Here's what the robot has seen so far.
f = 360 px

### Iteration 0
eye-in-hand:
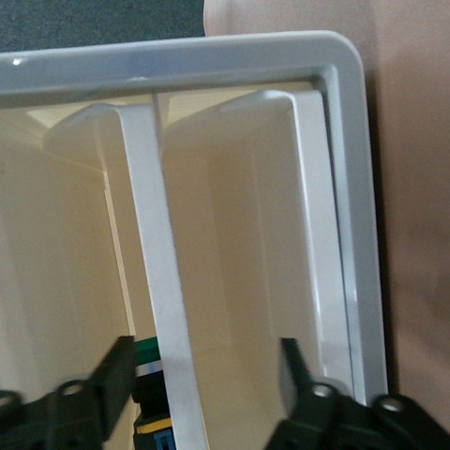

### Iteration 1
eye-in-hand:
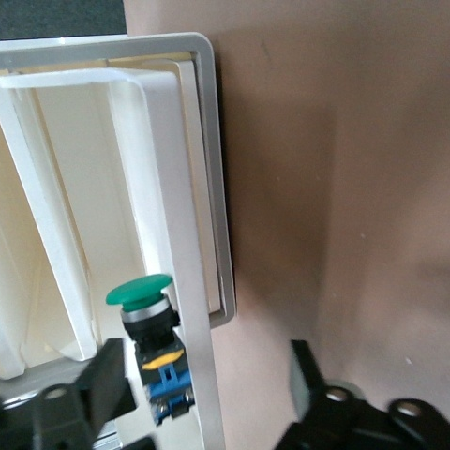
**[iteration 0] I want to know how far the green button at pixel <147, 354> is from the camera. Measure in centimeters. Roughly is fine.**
about 18 cm

